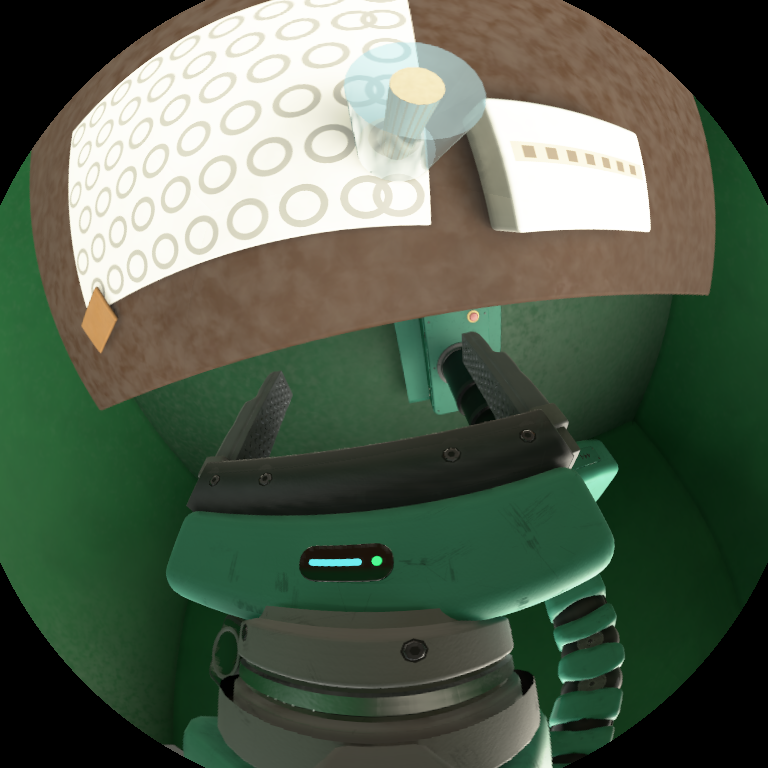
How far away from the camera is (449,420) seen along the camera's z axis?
1476 mm

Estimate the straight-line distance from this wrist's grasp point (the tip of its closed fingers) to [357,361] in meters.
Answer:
1.09

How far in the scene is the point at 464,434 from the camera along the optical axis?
6.3 centimetres

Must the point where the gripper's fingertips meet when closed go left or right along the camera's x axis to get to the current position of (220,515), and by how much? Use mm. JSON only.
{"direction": "left", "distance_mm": 37}

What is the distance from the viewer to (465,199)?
27.7 centimetres

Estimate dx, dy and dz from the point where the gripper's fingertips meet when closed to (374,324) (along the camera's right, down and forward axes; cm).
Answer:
(-0.7, -7.9, 23.0)

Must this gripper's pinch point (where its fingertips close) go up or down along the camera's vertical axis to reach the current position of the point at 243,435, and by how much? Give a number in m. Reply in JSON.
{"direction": "down", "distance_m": 0.035}

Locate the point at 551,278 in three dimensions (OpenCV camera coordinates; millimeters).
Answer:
(281, -177, 339)

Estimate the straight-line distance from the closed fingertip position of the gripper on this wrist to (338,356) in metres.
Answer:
1.08

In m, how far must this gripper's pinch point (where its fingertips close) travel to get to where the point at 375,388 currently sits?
1.17

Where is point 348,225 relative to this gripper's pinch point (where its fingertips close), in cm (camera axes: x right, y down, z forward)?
(-3.9, -19.8, 13.8)

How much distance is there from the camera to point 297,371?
48.94 inches

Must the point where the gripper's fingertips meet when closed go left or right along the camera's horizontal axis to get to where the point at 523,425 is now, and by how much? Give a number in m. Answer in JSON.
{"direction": "right", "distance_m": 0.045}

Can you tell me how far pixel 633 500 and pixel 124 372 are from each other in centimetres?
279.7

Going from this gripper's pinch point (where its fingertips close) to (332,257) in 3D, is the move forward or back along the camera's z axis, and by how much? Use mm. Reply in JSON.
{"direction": "forward", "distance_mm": 168}

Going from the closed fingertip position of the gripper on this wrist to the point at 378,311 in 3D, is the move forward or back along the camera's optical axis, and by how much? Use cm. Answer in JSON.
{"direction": "forward", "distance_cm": 21.7}

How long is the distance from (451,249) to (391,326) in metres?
0.82

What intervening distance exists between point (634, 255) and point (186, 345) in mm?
909

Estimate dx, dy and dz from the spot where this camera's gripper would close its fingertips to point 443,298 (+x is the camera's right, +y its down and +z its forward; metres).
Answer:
(0.097, -0.117, 0.209)

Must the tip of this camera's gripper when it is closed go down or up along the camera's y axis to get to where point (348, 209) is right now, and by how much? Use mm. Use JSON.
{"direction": "up", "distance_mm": 216}
